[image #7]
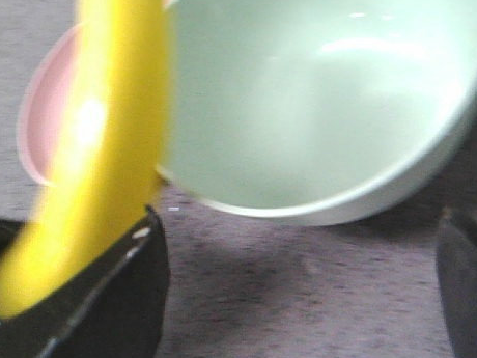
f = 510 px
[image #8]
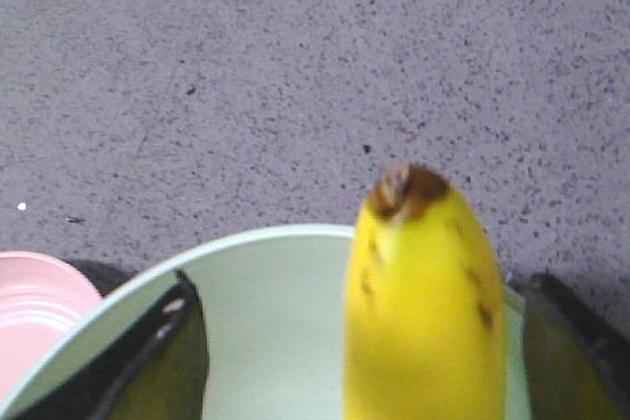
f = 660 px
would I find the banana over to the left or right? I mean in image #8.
right
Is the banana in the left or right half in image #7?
left
